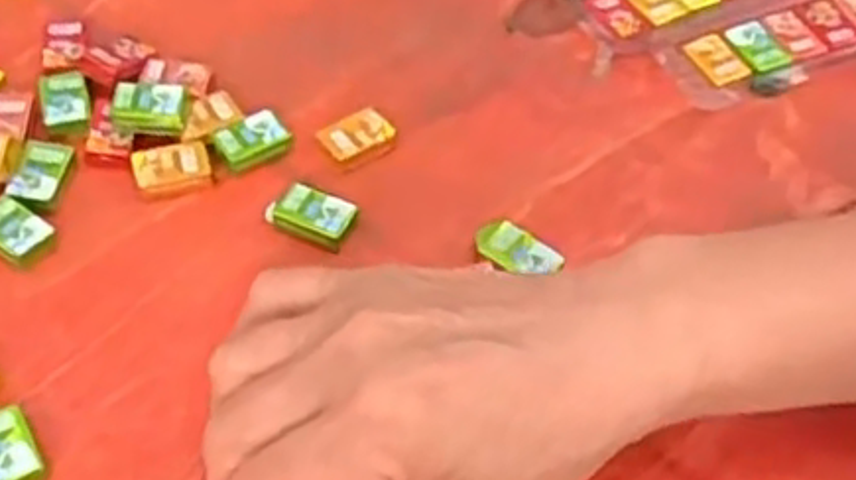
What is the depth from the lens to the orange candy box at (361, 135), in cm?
41.9
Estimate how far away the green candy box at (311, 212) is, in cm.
39.3
